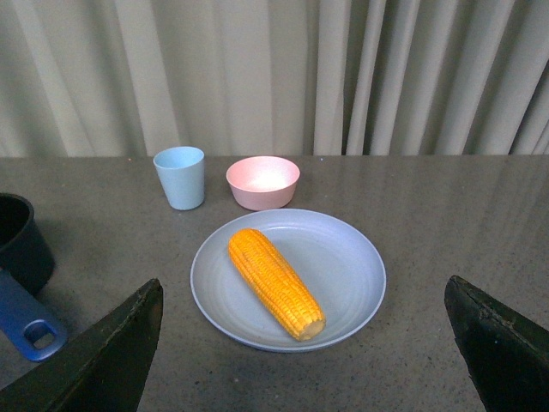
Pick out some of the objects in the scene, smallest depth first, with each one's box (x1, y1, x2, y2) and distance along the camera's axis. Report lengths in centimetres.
1. yellow corn cob: [228, 228, 326, 341], 36.1 cm
2. black pan with blue handle: [0, 193, 68, 362], 38.7 cm
3. white plate: [190, 209, 386, 352], 41.7 cm
4. light blue cup: [154, 147, 204, 210], 49.6 cm
5. pink bowl: [226, 156, 300, 210], 60.0 cm
6. white curtain: [0, 0, 549, 157], 62.5 cm

